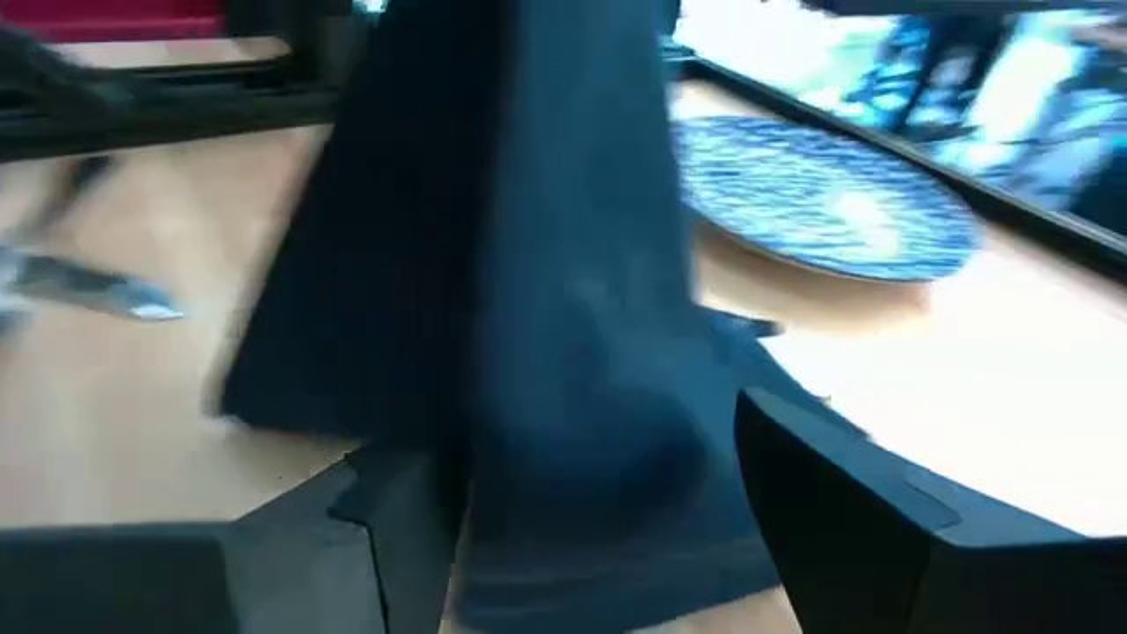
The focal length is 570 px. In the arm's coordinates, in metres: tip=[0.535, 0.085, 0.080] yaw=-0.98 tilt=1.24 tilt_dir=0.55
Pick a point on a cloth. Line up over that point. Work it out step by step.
Cloth: pixel (564, 353)
Spot straight below the gripper: (618, 417)
Error right in the image ≈ -0.012 m
Error up in the image ≈ -0.002 m
Image right, in the arm's axes = (cos(yaw), sin(yaw)) = (cos(-0.98), sin(-0.98)) = (0.557, -0.830)
Image up, in the arm's axes = (-sin(yaw), cos(yaw)) = (0.830, 0.557)
Move = error right × image right + error up × image up = -0.012 × (0.557, -0.830) + (-0.002) × (0.830, 0.557) = (-0.008, 0.009) m
Goal = tip + move = (0.535, 0.085) + (-0.008, 0.009) = (0.527, 0.094) m
Distance to move = √((-0.008)² + 0.009²) = 0.012 m
Lined up before moving (within 0.02 m)? 0.012 < 0.02, so yes
